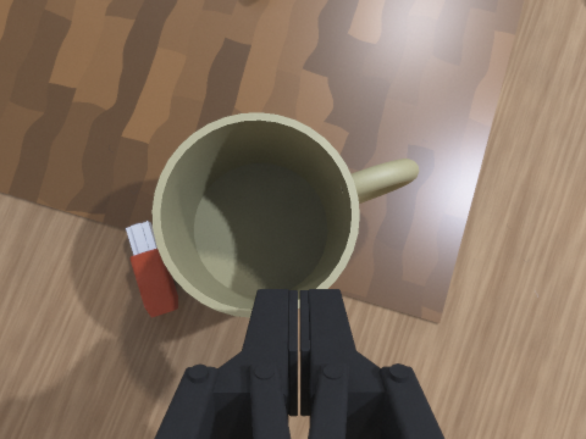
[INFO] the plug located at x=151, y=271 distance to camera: 24.3 cm
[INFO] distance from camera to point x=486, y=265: 26.8 cm
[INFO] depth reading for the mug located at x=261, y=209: 25.9 cm
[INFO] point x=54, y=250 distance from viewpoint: 25.8 cm
